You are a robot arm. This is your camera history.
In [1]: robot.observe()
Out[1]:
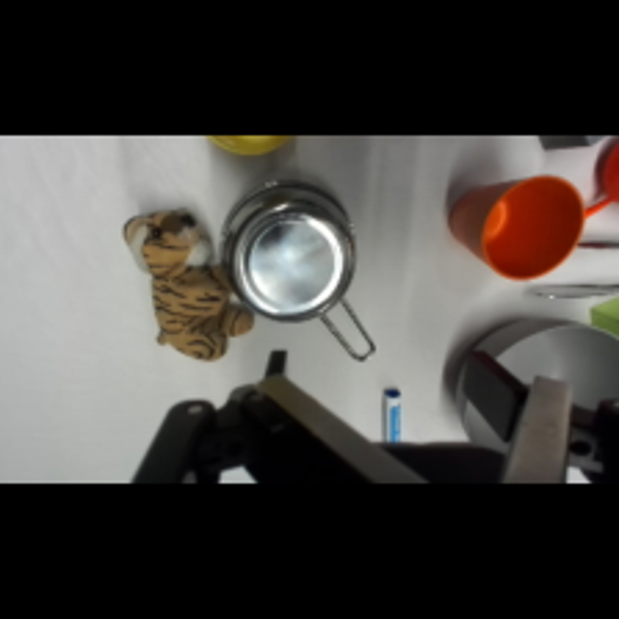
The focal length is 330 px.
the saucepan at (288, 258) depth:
282 mm
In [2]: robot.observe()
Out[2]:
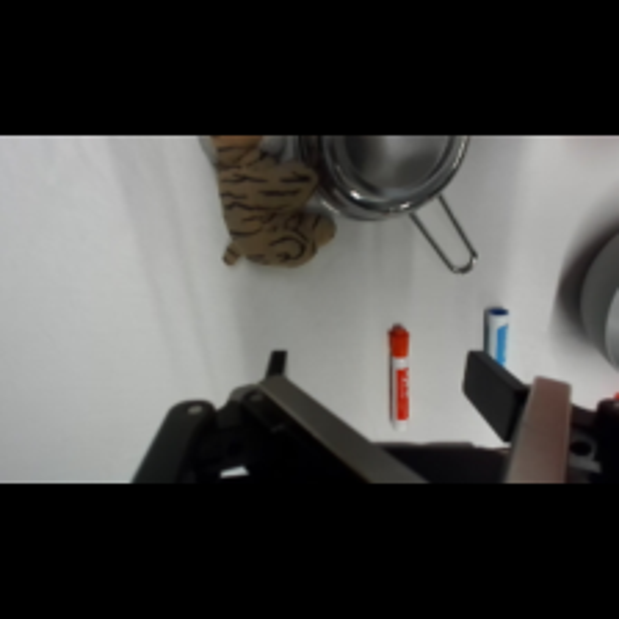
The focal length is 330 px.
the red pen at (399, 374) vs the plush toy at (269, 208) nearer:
The plush toy
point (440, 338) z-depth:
348 mm
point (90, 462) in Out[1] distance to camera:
412 mm
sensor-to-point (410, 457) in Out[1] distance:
85 mm
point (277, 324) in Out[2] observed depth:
337 mm
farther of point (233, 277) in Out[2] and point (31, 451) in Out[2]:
Point (31, 451) in Out[2]
